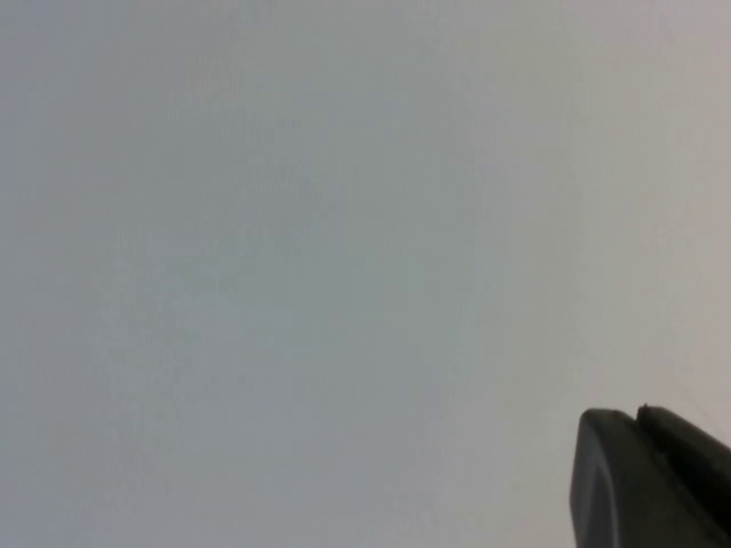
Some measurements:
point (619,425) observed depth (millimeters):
104
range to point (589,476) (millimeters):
108
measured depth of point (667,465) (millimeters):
95
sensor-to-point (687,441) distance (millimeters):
100
